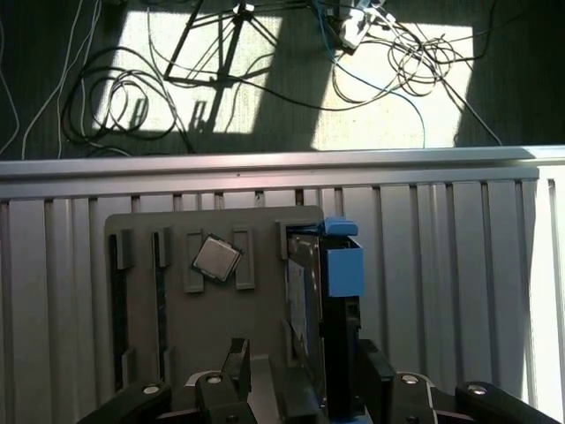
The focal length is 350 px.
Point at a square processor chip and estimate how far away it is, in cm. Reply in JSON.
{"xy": [217, 258], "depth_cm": 32.1}
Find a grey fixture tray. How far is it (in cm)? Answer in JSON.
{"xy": [265, 238], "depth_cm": 33.5}
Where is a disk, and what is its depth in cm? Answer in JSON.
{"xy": [305, 301], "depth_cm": 23.7}
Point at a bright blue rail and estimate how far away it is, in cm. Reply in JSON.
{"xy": [342, 266], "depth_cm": 19.0}
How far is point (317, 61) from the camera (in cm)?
120.8
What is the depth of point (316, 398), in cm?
20.9
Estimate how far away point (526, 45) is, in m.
1.27
